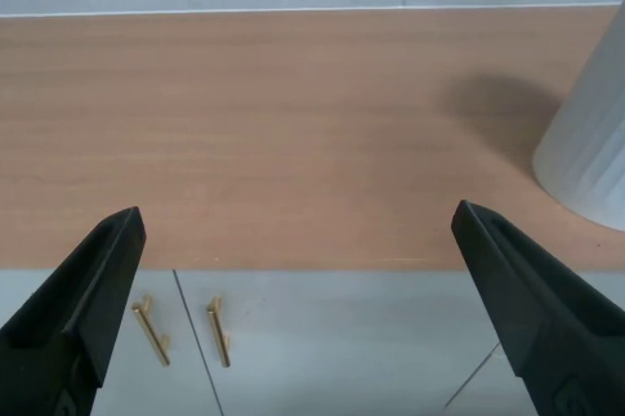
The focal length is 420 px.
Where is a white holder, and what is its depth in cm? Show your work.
Pixel: (619, 129)
Endpoints: (607, 28), (607, 226)
Apparent size = 226 - 28 = 198 px
True size ≈ 18.9 cm
Depth = focal length · true size / apparent size = 420 · 18.9 / 198 = 40.1 cm
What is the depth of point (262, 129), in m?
0.542
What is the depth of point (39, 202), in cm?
45.6
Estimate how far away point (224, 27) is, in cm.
74.0
